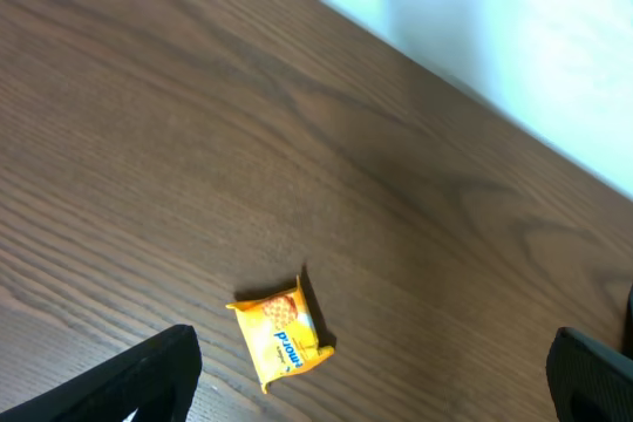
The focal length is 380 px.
With the gripper as reference, the yellow cracker packet sits to the left.
Along where the gripper points, the separation between its tips and the yellow cracker packet is 0.156m.
